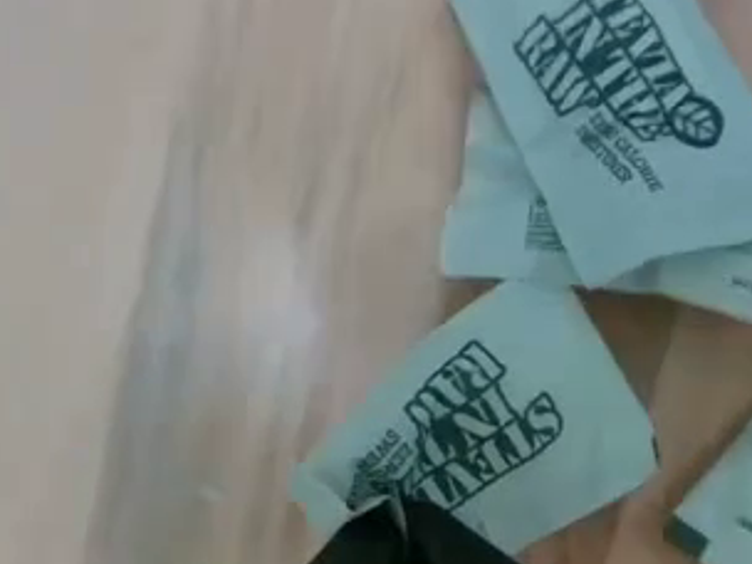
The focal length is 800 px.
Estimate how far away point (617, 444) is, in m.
0.113
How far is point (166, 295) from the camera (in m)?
0.134
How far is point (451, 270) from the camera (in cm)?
12.4
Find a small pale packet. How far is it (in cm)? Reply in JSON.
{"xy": [500, 431], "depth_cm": 11.1}
